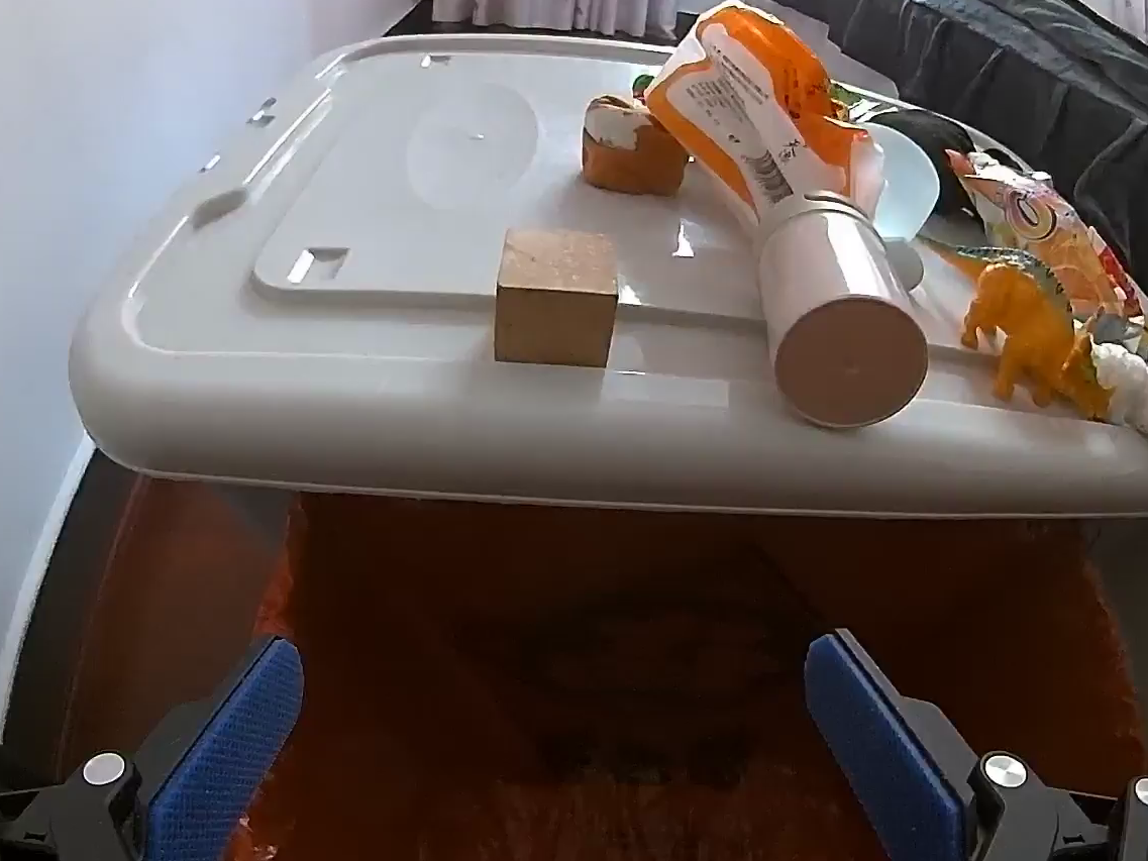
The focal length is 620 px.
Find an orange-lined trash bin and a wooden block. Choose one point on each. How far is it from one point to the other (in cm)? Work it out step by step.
Orange-lined trash bin: at (603, 825), depth ≈ 40.4 cm
Wooden block: at (554, 297), depth ≈ 17.0 cm
Difference across the image ≈ 31.1 cm
Depth difference = 40.4 - 17.0 = 23.4 cm
Straight-line distance = sqrt(difference across the image^2 + depth difference^2) = sqrt(31.1^2 + 23.4^2) = 38.9 cm
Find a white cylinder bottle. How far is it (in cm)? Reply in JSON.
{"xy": [830, 320], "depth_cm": 15.1}
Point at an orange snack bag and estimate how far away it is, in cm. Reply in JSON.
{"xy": [754, 108], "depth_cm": 20.8}
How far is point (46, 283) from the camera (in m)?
0.40
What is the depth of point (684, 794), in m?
0.42
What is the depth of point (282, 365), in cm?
18.1
